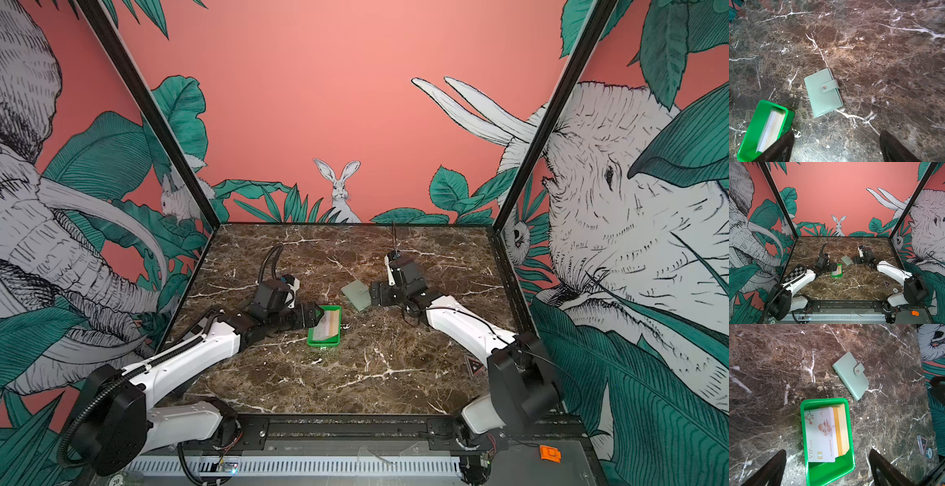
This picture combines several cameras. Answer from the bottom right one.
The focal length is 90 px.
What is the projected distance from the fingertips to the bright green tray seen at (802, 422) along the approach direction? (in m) Roughly 0.053 m.
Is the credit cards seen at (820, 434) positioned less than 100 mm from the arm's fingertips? Yes.
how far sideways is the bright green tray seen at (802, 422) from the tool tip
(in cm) 3.6 cm to the left.
